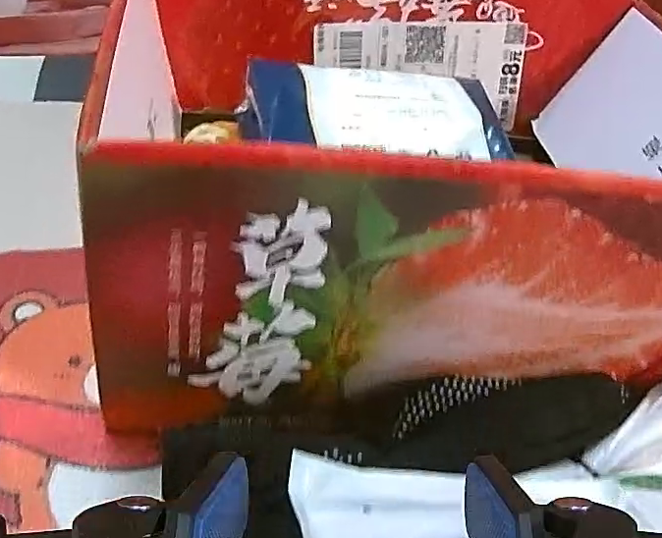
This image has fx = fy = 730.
Question: With pixel <123, 453> as zero, what's the depth of pixel <425, 108>?
Answer: 10.1cm.

Question: Need depth of pixel <560, 95> from the camera.
Answer: 46.1cm.

Question: how far is it pixel <519, 357> to pixel <190, 531>
Answer: 19.2cm.

Question: Estimate depth: pixel <70, 374>.
Answer: 28.9cm.

Question: Find the depth of pixel <76, 500>.
Answer: 24.5cm.

Question: Is pixel <519, 357> in excess of 50cm from the lens? Yes or no?
Answer: No.

Question: What's the distance to pixel <190, 531> from the camera position?
Answer: 9.9cm.

